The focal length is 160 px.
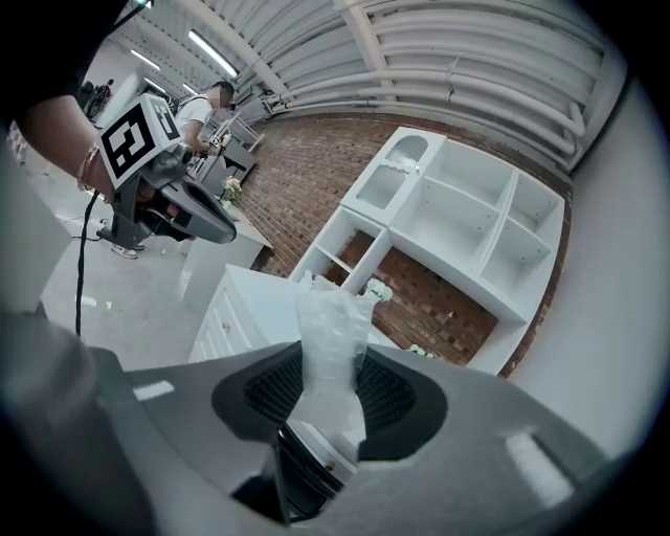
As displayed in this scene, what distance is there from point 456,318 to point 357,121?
77.19 inches

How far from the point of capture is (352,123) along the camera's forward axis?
1.359m

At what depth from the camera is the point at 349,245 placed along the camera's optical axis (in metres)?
1.065

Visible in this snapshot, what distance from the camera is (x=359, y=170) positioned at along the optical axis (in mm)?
1169

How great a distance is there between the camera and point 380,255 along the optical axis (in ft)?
2.617

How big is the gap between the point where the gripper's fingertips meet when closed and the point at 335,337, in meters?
0.019

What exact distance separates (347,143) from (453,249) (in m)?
1.343

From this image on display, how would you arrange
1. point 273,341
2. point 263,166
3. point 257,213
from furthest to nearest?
point 263,166, point 257,213, point 273,341

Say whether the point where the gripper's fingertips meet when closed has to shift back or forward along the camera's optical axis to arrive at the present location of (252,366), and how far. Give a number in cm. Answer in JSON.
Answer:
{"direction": "back", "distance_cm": 4.2}

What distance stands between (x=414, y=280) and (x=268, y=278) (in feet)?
2.526

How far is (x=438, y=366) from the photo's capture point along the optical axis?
2.50 inches

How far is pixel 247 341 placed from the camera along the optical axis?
407mm

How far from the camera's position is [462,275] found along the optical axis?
50.9 cm

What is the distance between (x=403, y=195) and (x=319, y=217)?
0.737 meters

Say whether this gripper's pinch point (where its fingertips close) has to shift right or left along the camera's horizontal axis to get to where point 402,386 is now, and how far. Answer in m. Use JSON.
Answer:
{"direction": "right", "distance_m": 0.039}

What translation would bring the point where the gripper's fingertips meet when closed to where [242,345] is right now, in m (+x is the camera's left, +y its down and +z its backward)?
(0.269, 0.193, -0.308)

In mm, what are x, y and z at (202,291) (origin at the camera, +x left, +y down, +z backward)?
(1043, 210, -1050)

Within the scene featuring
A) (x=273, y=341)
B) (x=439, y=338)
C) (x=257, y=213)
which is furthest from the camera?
(x=257, y=213)

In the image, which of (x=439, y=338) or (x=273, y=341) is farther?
(x=439, y=338)

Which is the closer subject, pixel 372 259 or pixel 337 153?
pixel 372 259

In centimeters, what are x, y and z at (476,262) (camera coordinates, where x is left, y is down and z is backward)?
(-55.9, -1.2, -48.8)

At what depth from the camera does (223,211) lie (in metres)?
0.183

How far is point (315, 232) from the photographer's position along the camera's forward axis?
1223 mm

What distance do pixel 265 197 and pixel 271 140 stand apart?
1277 mm

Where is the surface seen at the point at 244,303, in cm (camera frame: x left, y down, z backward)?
(27.5, 11.8, -45.0)

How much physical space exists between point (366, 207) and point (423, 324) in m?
0.682

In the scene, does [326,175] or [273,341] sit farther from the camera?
[326,175]
